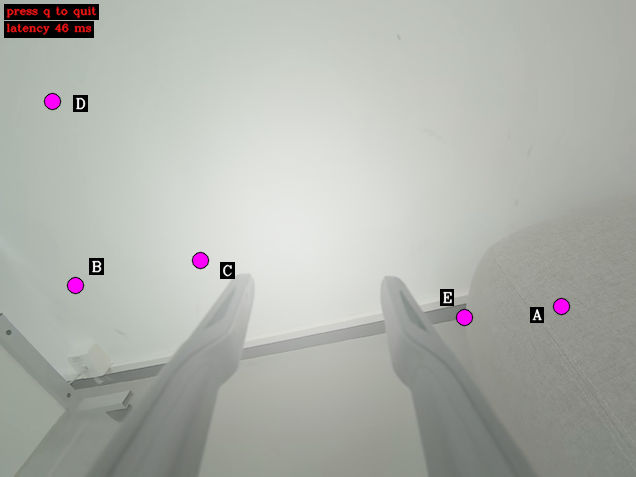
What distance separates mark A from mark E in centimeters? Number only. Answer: 49.0
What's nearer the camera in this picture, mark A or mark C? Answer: mark A
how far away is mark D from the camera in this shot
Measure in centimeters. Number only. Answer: 61.5
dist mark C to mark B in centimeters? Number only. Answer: 36.3
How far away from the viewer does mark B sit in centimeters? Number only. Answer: 80.8
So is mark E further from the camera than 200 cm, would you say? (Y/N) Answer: N.
